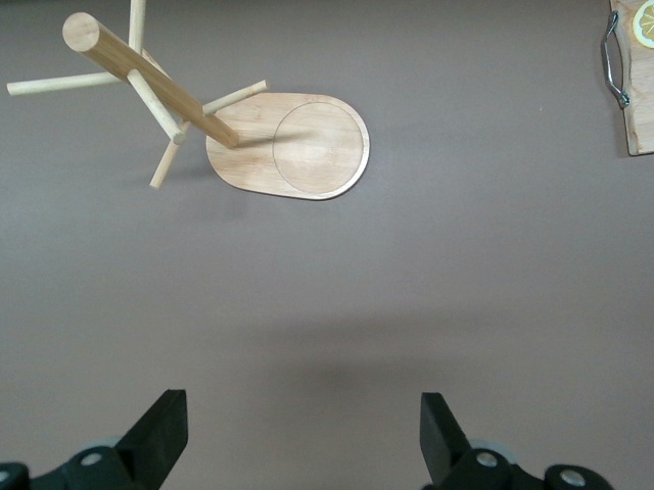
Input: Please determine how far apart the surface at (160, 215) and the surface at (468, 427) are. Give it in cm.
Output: 50.3 centimetres.
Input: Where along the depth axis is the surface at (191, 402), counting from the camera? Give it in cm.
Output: 55.0 centimetres.
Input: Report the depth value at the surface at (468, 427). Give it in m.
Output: 0.520 metres.
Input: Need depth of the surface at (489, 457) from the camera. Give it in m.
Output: 0.103 metres.
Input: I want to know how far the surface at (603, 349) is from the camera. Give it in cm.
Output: 50.2 centimetres.
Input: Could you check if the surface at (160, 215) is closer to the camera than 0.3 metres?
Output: No.
